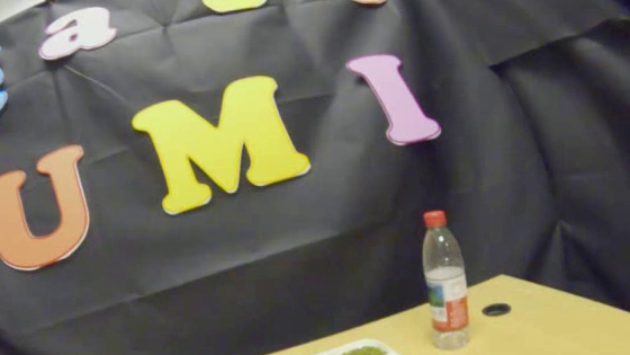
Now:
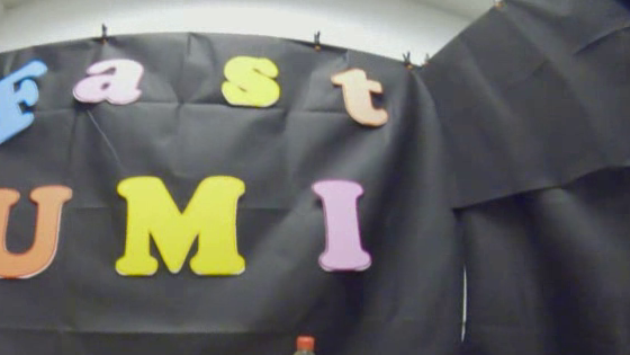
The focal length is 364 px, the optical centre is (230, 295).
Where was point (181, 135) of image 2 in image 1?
[181, 53]
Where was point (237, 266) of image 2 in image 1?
[302, 164]
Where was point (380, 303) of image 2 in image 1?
[463, 172]
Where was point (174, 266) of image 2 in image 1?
[230, 185]
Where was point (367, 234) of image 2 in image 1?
[423, 102]
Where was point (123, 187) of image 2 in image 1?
[138, 121]
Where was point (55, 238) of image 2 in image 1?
[83, 201]
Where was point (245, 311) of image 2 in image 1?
[329, 211]
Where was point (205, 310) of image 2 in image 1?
[283, 223]
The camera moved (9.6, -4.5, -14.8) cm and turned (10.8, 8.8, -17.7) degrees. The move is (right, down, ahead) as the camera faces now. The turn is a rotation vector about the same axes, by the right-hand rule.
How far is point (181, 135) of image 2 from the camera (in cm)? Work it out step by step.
Same point in image 1: (181, 53)
Lens distortion: too large to triangulate
Estimated depth ≈ 97.9 cm
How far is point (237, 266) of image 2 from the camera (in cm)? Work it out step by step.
Same point in image 1: (302, 164)
Lens distortion: too large to triangulate
Estimated depth ≈ 100.0 cm
